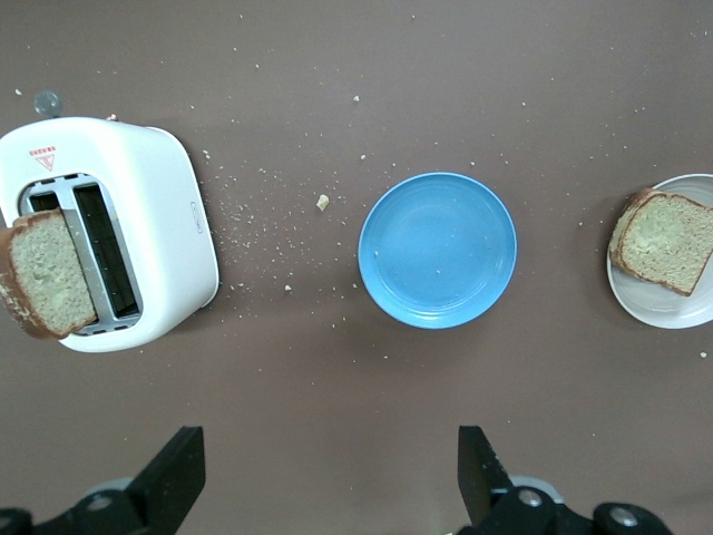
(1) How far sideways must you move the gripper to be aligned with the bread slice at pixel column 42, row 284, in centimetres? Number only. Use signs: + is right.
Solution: -25.7
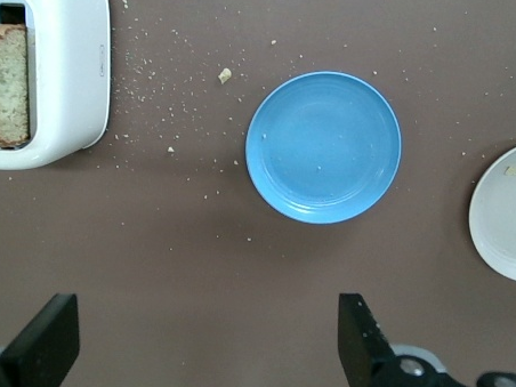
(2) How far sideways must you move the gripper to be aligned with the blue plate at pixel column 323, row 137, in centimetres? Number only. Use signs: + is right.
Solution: 12.2
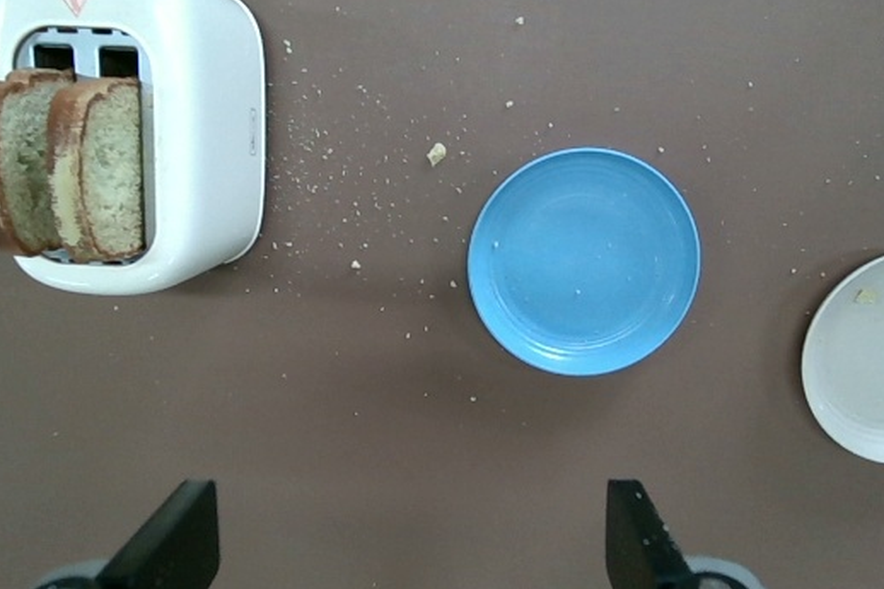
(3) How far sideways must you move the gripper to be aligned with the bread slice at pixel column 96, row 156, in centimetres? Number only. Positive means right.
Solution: -19.6
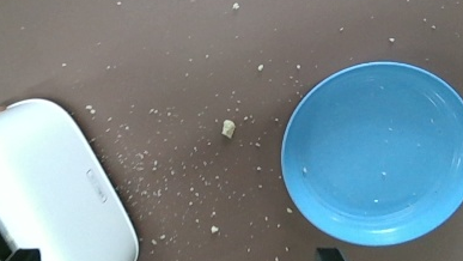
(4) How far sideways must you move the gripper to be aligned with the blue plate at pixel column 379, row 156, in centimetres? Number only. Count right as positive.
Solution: 19.1
